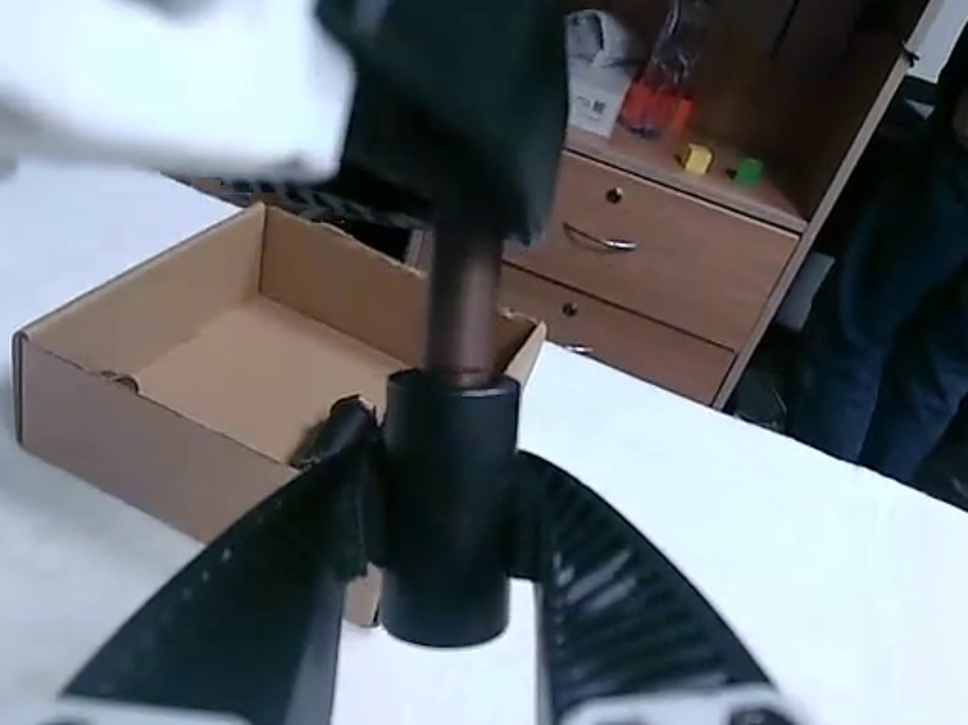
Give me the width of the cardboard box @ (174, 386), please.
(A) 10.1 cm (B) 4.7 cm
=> A
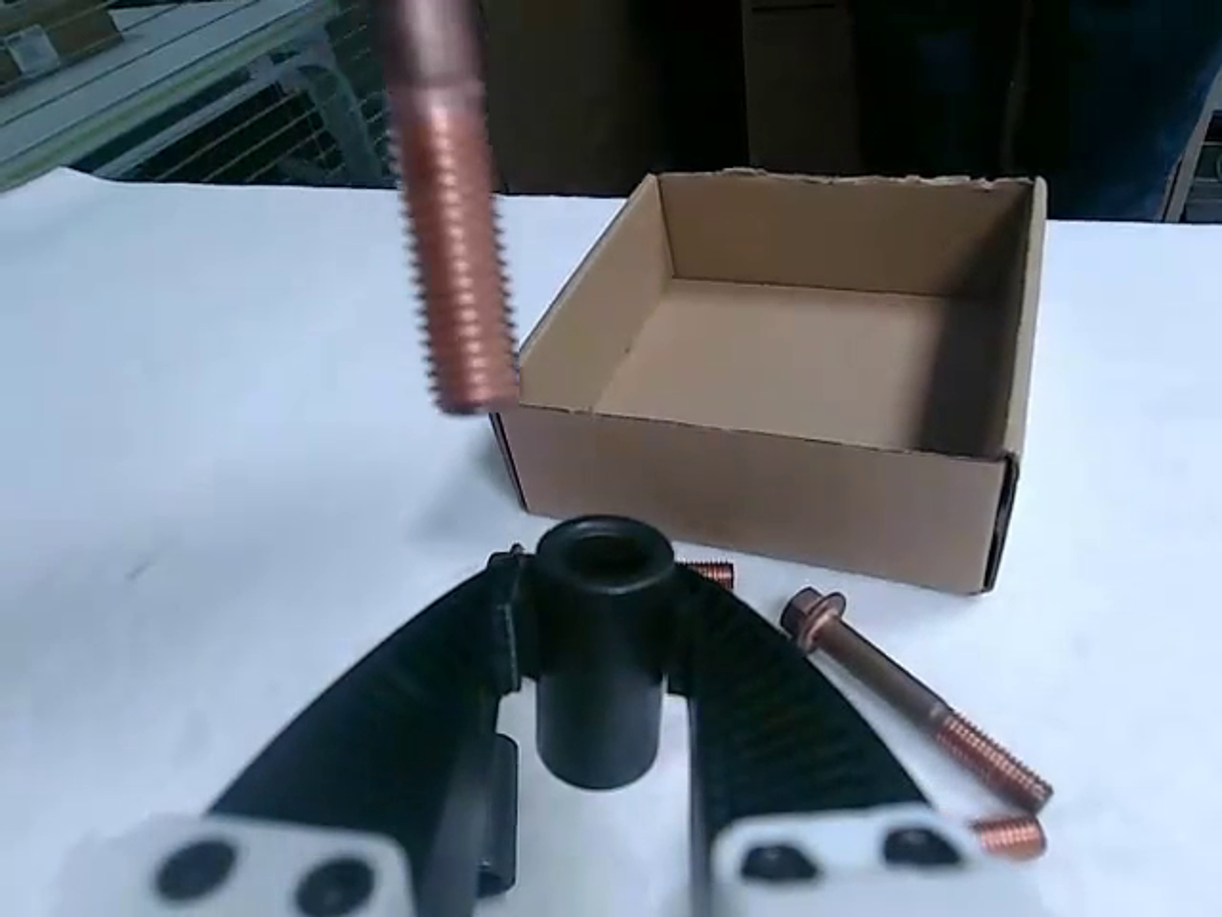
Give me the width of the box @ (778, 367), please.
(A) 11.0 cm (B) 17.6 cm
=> B
